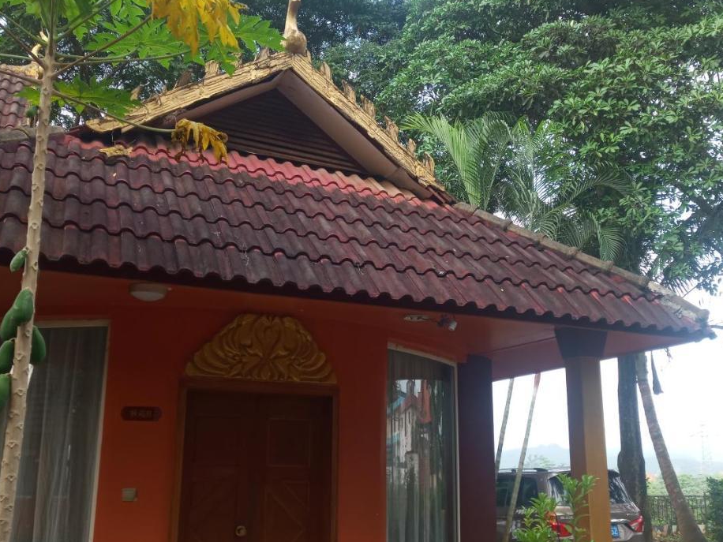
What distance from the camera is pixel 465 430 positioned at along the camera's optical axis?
274 inches

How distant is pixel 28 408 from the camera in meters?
5.10

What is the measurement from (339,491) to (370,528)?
16.1 inches

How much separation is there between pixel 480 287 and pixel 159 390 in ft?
8.11

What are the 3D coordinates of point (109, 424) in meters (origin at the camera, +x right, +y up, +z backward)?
(-1.80, -1.10, -5.06)

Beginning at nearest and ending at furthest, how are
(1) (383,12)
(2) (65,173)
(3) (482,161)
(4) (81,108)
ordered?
(4) (81,108) < (2) (65,173) < (3) (482,161) < (1) (383,12)

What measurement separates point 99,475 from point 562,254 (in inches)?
166

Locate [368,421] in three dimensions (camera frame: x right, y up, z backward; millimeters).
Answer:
(56, -1242, -5788)

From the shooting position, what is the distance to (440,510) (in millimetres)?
6385

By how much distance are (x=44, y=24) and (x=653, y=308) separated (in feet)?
15.6

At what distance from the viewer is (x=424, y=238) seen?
19.1ft

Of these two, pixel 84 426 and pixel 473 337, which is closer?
pixel 84 426

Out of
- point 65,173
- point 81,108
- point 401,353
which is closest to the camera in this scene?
point 81,108

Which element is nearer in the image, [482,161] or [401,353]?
[401,353]

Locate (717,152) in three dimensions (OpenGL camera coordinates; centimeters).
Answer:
(571, 189, -1130)

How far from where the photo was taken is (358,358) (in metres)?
5.83

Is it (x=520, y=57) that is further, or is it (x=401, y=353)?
(x=520, y=57)

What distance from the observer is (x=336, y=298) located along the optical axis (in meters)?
4.55

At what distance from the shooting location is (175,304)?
5300 mm

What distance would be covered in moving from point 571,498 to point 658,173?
310 inches

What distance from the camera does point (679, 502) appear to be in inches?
602

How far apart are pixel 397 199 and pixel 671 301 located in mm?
2604

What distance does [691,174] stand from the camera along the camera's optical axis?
429 inches
